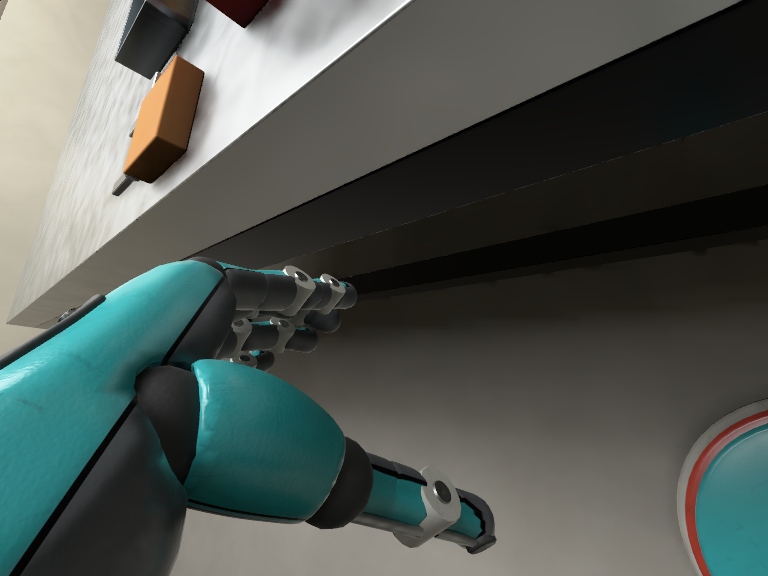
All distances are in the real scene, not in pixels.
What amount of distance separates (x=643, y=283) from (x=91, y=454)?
983 millimetres

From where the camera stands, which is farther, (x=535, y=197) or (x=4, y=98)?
(x=4, y=98)

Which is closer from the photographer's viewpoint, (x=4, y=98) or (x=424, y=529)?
(x=424, y=529)

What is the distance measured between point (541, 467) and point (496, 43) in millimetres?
928

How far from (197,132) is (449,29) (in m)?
0.234

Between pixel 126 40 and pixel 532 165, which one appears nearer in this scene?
pixel 532 165

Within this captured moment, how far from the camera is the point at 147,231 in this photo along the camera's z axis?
425mm

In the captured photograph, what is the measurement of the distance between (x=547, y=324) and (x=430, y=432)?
1.435 ft

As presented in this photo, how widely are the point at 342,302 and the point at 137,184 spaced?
411mm

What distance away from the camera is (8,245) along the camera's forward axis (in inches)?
87.33

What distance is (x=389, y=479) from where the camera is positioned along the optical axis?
0.073 metres

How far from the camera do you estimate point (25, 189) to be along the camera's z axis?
7.551ft

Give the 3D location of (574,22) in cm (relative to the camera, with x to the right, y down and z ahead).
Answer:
(7.7, -10.7, 16.0)

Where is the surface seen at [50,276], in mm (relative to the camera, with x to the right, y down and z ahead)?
(-676, -23, 807)

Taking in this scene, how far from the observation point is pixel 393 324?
1.303m

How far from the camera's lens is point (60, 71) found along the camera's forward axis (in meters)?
2.497

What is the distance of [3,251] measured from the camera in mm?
2200

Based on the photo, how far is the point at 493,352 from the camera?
103.5 cm

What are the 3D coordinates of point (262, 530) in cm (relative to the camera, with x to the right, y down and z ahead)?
(-46.3, 92.4, 151.6)

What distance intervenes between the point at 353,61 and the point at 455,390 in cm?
100.0

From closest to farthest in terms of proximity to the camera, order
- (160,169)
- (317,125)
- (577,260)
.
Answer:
(317,125)
(160,169)
(577,260)

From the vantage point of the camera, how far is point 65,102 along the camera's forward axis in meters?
2.495

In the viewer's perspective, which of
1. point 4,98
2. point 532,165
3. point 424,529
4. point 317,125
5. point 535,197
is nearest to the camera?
point 424,529
